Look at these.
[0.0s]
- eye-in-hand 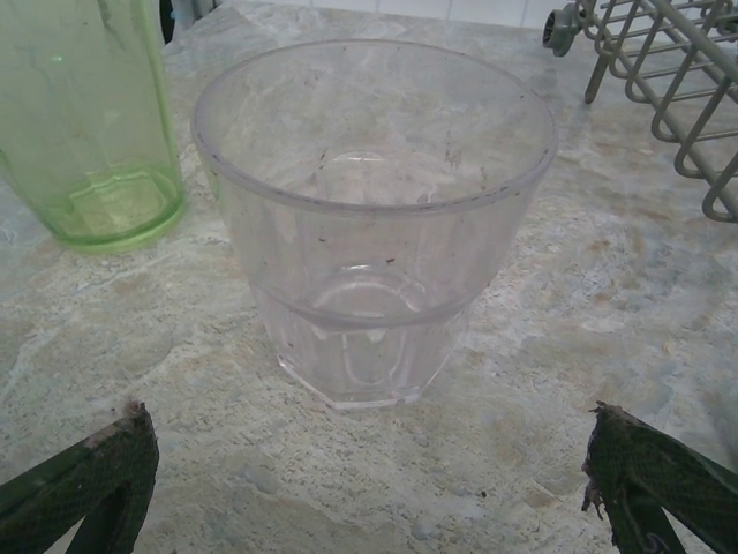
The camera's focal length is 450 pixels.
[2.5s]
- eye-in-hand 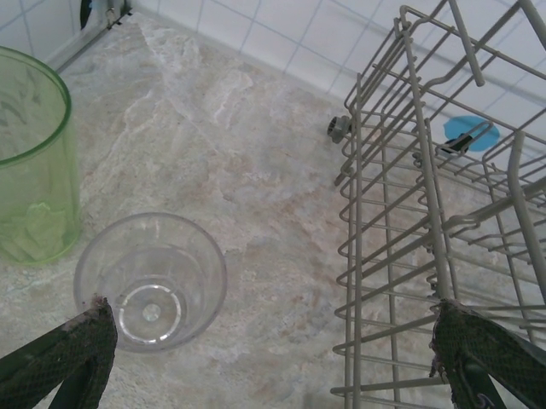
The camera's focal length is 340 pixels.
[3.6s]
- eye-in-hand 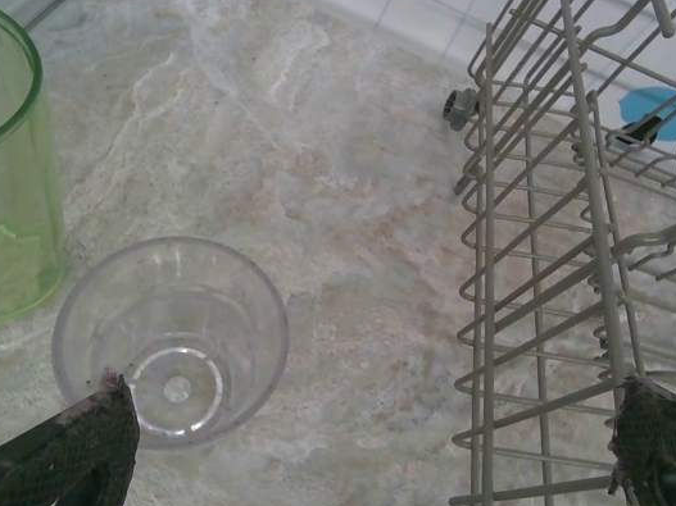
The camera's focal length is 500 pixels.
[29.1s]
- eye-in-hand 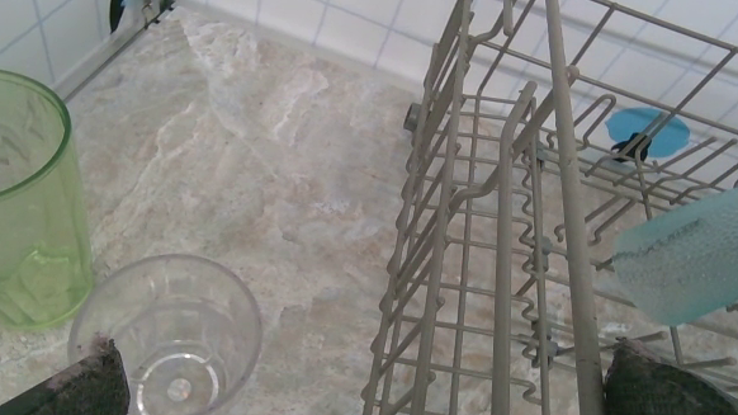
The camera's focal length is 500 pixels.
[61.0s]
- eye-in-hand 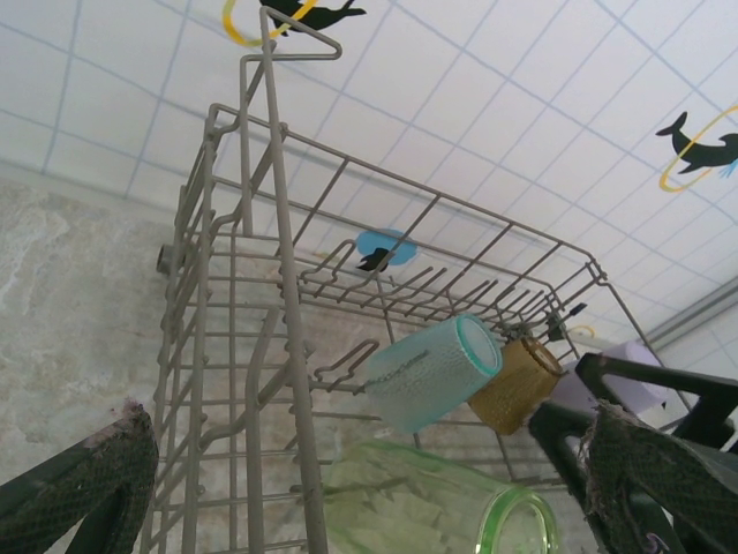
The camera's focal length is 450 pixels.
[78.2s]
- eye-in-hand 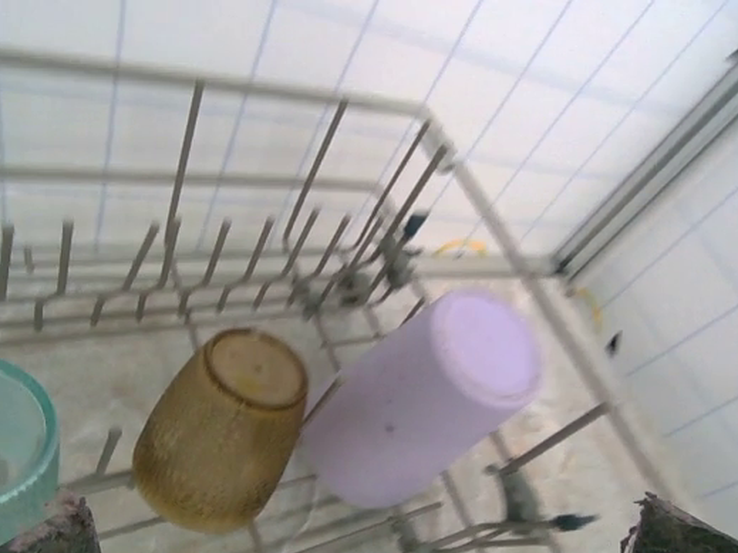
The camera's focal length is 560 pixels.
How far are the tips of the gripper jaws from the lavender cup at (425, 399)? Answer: 15.2 cm
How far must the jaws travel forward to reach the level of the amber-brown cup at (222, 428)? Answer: 12.0 cm
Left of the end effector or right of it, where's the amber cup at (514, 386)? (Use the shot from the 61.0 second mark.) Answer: right
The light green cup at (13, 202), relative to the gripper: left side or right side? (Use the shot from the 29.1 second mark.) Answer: left
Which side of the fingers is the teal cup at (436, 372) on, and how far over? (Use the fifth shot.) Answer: right 5.1 cm
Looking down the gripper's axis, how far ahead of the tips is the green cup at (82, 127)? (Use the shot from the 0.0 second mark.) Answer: 8.7 cm
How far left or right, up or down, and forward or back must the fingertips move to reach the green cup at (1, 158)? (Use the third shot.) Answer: left 11.9 cm, up 2.3 cm, forward 8.2 cm
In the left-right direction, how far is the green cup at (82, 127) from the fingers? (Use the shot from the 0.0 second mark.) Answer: left 9.8 cm
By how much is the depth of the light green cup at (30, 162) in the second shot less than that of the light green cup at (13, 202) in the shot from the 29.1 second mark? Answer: 4.6 cm
